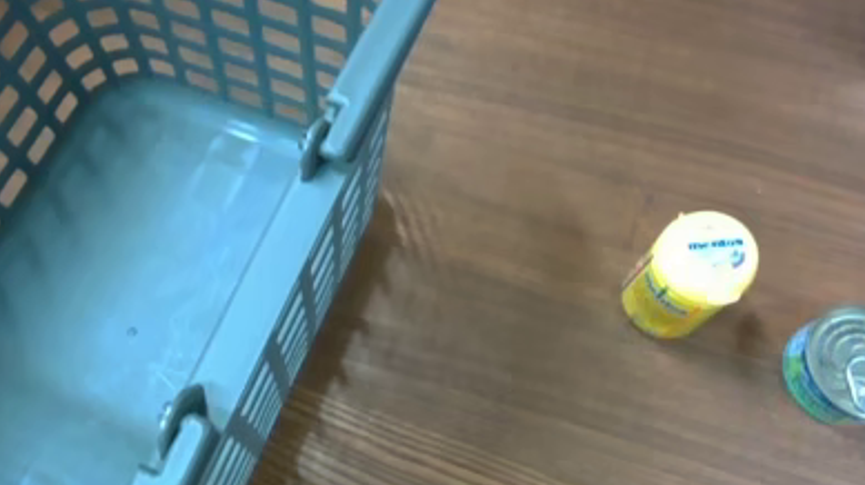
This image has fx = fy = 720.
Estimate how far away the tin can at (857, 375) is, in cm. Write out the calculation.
Actual size ≈ 7.3 cm
Opposite edges: (857, 308), (857, 421)
Size in the image = 421 − 308 = 113 px
Distance = focal length × actual size ÷ size in the image = 720 × 7.3 ÷ 113 = 46.5 cm
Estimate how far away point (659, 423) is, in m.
0.473
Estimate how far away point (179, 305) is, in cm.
48.0
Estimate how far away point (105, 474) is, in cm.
44.6
